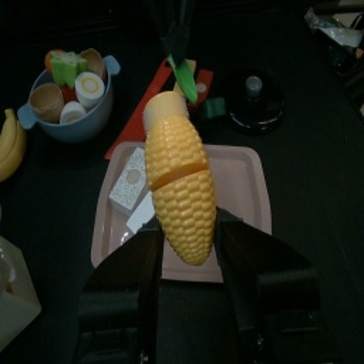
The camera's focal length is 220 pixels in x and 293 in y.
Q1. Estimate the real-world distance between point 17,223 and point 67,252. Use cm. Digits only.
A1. 7.6

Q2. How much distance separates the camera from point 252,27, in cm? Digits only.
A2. 41.7

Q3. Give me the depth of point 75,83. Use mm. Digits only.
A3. 279

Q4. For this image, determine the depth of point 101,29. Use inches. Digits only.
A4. 16.7

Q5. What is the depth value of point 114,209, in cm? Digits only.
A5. 27.8

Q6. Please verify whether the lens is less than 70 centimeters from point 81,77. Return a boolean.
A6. True

